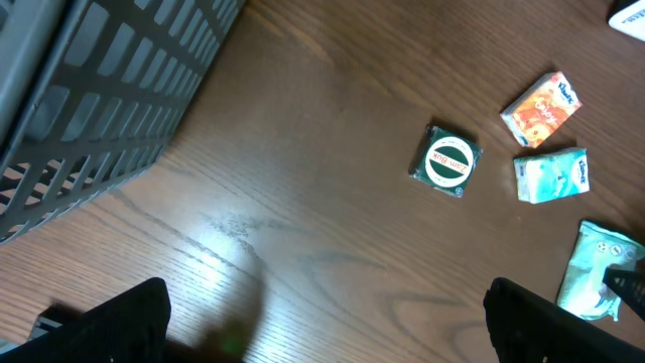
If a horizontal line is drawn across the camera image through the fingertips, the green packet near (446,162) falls above it.
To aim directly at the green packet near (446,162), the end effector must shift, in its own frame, down.
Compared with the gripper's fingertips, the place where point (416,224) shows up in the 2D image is higher.
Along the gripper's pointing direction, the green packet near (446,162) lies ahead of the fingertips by 10.4 in.
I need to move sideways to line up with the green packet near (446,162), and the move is 5.3 in to the right.
